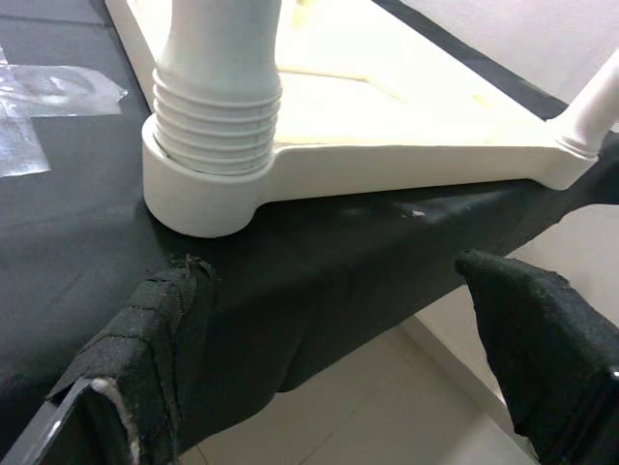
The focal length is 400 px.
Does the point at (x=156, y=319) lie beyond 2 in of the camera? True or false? True
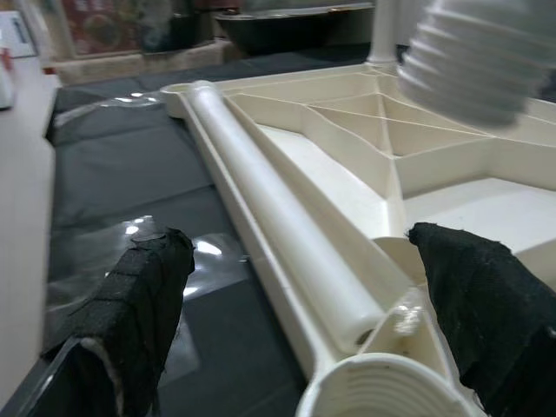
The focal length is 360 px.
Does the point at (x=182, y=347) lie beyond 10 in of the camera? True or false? False
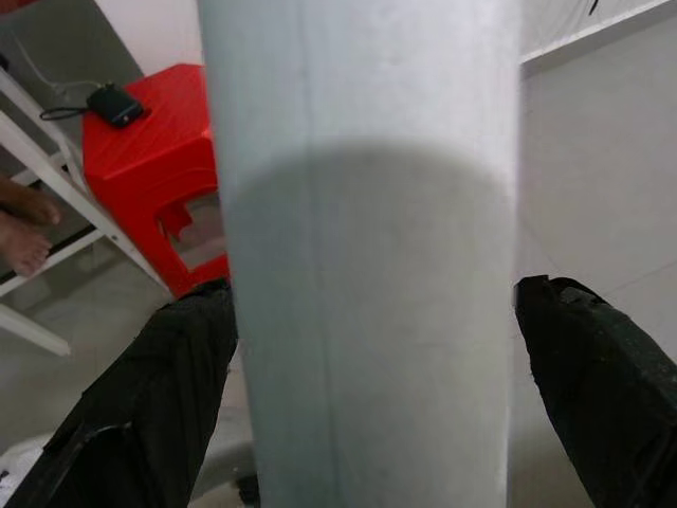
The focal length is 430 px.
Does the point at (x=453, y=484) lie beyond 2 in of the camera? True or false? True
